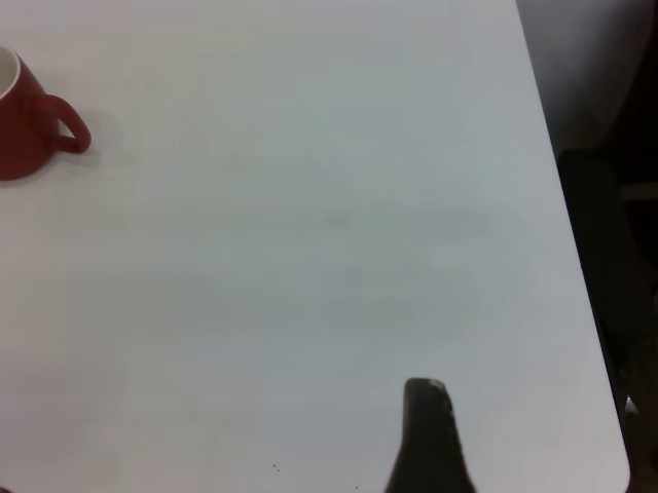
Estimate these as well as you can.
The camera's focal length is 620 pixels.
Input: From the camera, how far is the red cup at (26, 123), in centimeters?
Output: 49.6 cm
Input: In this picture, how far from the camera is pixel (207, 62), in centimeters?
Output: 61.8 cm
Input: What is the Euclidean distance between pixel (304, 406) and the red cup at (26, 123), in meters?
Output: 0.309 m
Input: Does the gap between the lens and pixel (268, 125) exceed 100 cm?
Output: no
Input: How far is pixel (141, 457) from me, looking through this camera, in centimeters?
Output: 43.9 cm
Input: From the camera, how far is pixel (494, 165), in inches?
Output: 22.3 in
